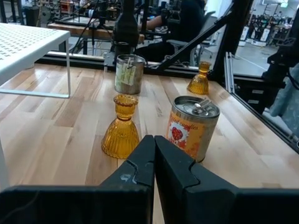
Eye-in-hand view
Is point [214, 87] nearer to the camera than the amber holder @ [123, 127], or the other way round?
[A] point [214, 87]
[B] the amber holder @ [123, 127]
B
How much distance lies between point [61, 101] and point [72, 125], point to point?
[A] 114 mm
[B] 341 mm
[C] 198 mm
A
Measure the straight-line distance from the amber holder @ [123, 127] to point [248, 156].
[A] 544 mm
[B] 248 mm
B
Any idea how far point [96, 141] is from point [104, 162]?
[A] 56 mm
[B] 38 mm
[C] 82 mm
[D] 120 mm
A
Depth estimate for point [72, 125], please.
[A] 598 mm
[B] 388 mm
B
